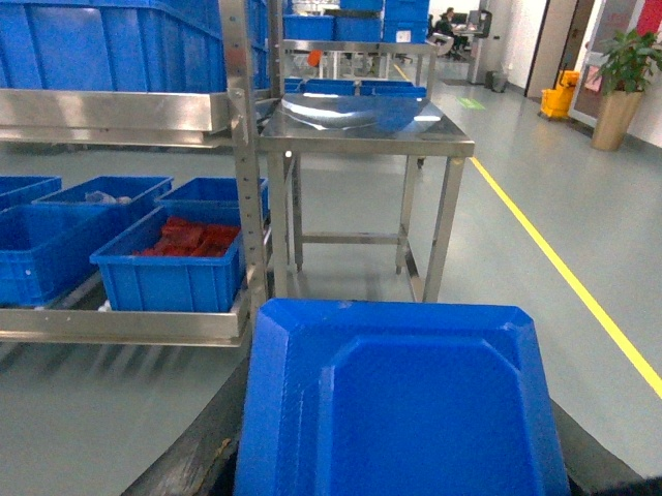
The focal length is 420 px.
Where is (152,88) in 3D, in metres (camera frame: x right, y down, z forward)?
(-0.365, -0.330, 0.805)

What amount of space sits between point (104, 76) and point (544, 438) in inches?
37.29

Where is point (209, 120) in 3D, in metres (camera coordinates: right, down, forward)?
(-0.259, -0.272, 0.820)

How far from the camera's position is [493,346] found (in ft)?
0.219

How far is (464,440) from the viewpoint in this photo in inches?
2.49

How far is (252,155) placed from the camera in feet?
3.243

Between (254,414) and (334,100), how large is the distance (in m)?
1.533

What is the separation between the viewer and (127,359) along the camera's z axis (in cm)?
144.3

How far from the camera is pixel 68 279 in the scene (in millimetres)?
1220

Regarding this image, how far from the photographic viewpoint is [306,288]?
1.846 meters

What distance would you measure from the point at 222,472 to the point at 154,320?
115.3 centimetres

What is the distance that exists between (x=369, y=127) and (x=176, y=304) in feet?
2.342

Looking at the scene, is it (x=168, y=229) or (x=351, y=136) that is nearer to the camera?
(x=351, y=136)

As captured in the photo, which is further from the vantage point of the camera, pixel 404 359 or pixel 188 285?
pixel 188 285

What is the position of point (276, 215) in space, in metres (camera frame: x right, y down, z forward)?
(-0.179, -0.119, 1.162)

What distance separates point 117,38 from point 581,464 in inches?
36.84

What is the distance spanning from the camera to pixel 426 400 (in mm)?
64

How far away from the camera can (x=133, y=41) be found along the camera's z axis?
76.4cm

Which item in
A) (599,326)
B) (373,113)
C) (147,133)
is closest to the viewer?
(147,133)

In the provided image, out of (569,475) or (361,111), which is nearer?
(569,475)

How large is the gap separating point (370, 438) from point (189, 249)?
4.423ft

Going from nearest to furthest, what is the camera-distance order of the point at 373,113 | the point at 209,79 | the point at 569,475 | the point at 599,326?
the point at 569,475 → the point at 209,79 → the point at 373,113 → the point at 599,326

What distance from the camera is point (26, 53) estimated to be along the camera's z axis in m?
0.768
